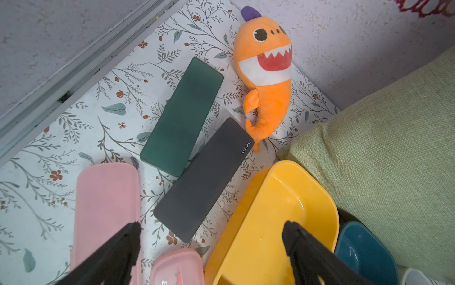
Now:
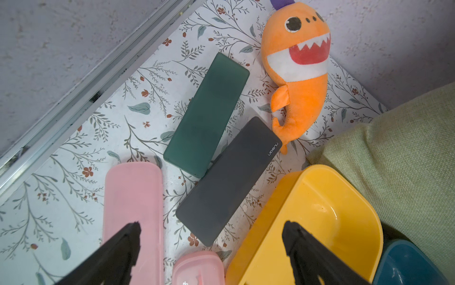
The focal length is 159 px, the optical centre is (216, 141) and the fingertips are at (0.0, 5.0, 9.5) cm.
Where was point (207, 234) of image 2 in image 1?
[186, 231]
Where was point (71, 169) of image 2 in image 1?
[36, 173]
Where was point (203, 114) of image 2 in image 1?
[180, 115]
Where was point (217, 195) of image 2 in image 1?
[195, 192]
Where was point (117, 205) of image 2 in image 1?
[91, 209]
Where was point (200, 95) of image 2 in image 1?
[177, 97]
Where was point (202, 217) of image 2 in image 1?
[181, 215]
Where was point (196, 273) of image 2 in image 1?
[175, 270]
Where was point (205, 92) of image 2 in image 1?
[182, 94]
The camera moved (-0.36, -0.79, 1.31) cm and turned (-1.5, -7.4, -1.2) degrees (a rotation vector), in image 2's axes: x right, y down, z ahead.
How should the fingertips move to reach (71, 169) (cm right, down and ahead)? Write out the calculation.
Match in image 1: (36, 173)
Lens distortion: small
Without the rotation = (36, 173) rotated by (1.5, 7.4, 1.2) degrees = (77, 162)
Parallax in y = 162 − 169 = -7 px, too small to triangulate
Depth ≈ 22.1 cm
Right of the camera ≈ -20.1 cm
Down from the camera ≈ 3.7 cm
From the fingertips = (right, down, depth) − fingertips = (-20.1, 3.7, 22.1) − (0.0, 5.0, 9.5) = (-20.1, -1.3, 12.6) cm
Would the fingertips close on that exact spot? no
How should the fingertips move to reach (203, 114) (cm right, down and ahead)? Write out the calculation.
Match in image 1: (180, 115)
Lens distortion: small
Without the rotation = (180, 115) rotated by (1.5, 7.4, 1.2) degrees = (202, 111)
Parallax in y = 111 − 114 = -3 px, too small to triangulate
Depth ≈ 25.2 cm
Right of the camera ≈ -2.1 cm
Down from the camera ≈ -4.0 cm
From the fingertips = (right, down, depth) − fingertips = (-2.1, -4.0, 25.2) − (0.0, 5.0, 9.5) = (-2.1, -9.0, 15.7) cm
Would the fingertips close on that exact spot? no
